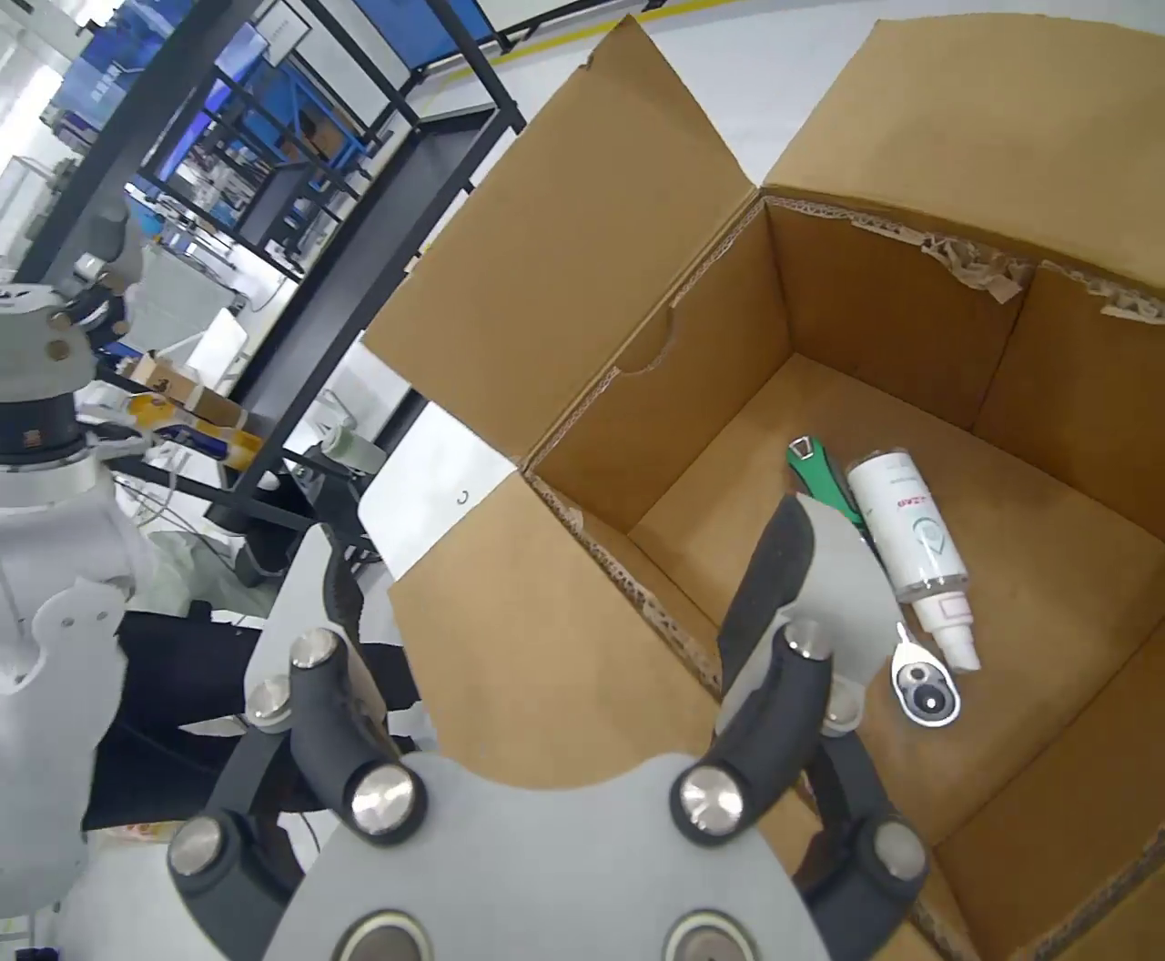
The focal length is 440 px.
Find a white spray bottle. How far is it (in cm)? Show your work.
Location: (910, 532)
Edges: (875, 452), (970, 672)
Size in pixels = √((970 − 875)² + (672 − 452)²) = 240 px
Real size ≈ 13.9 cm
Depth = focal length × real size / size in pixels = 440 × 13.9 / 240 = 25.5 cm
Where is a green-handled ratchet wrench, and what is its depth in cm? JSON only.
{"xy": [823, 470], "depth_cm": 32.2}
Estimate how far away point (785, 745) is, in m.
0.063
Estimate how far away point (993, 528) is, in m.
0.275
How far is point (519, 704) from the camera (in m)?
0.218
